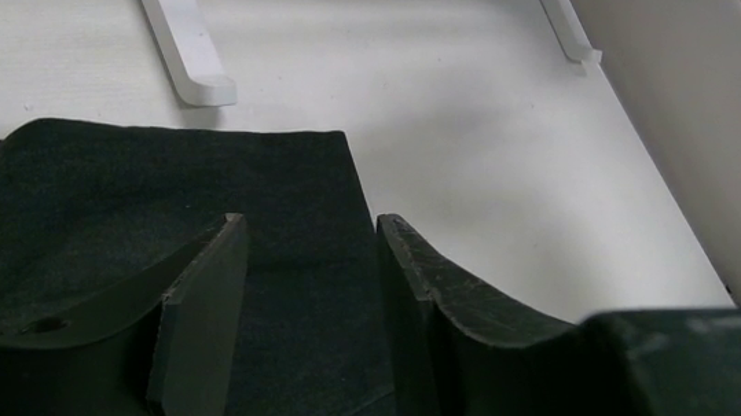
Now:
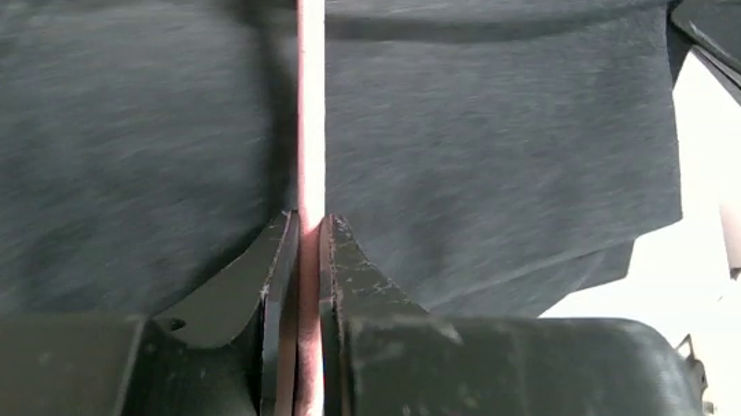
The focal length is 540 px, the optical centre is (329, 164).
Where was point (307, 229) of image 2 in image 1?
moved
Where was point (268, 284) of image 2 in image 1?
on the gripper
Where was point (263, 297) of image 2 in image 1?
on the gripper
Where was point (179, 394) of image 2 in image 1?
on the gripper
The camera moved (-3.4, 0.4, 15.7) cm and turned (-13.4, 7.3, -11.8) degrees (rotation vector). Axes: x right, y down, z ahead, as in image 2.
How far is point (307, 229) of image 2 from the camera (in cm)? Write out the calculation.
Match in image 1: it moved, so can't triangulate
Depth by eye ≈ 13.6 cm
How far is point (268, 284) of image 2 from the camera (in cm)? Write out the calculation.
Match in image 1: it moves with the camera, so can't triangulate
Depth by eye ≈ 9.2 cm
